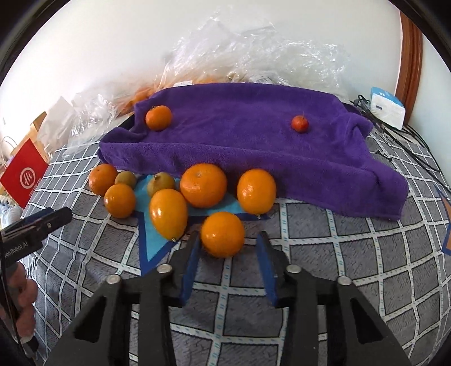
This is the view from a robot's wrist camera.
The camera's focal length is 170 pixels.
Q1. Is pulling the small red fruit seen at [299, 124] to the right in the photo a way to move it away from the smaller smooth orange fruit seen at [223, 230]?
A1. Yes.

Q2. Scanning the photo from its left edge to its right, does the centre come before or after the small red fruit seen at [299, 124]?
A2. Before.

